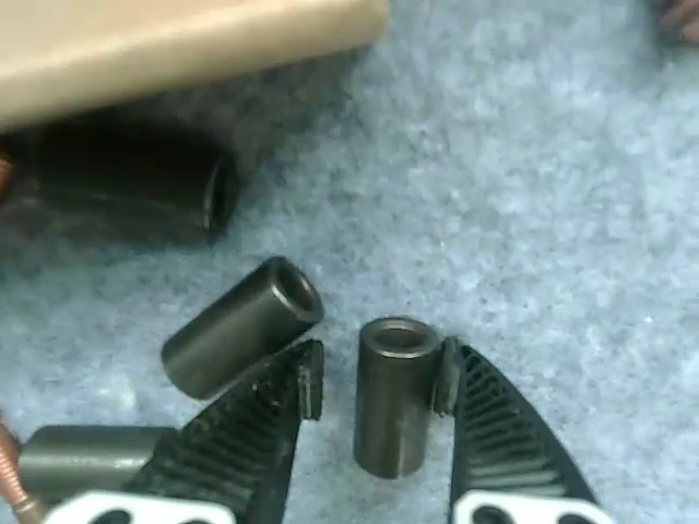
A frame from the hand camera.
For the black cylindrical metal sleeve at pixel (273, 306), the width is 1.6 cm.
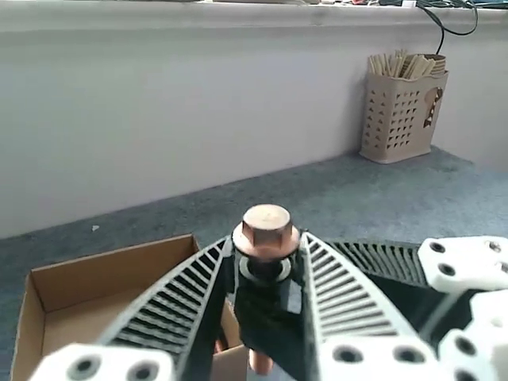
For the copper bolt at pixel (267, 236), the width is 1.9 cm.
